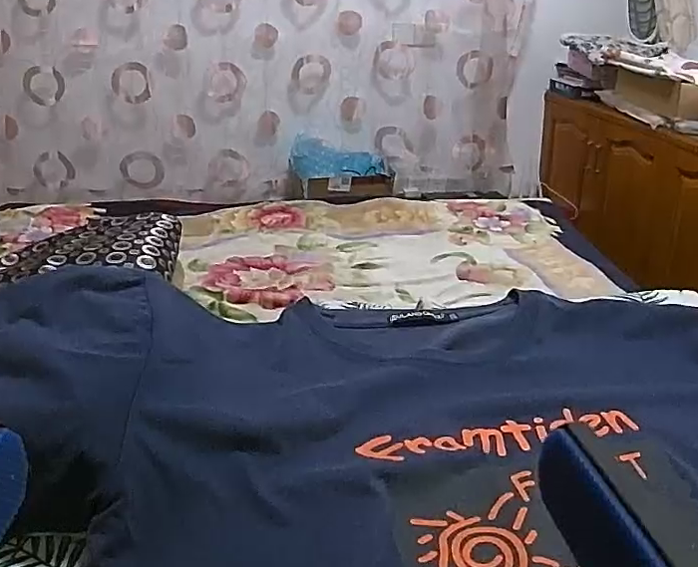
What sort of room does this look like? A bedroom
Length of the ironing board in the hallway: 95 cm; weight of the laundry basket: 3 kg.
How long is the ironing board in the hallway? 95 cm
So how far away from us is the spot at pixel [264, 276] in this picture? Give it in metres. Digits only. 1.24
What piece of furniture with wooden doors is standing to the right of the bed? Cabinet
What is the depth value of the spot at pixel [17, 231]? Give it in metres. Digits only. 1.26
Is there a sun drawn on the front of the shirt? Yes, an orange one
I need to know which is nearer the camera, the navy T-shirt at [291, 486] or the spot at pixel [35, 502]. spot at pixel [35, 502]
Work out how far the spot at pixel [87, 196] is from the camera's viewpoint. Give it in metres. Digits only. 2.06
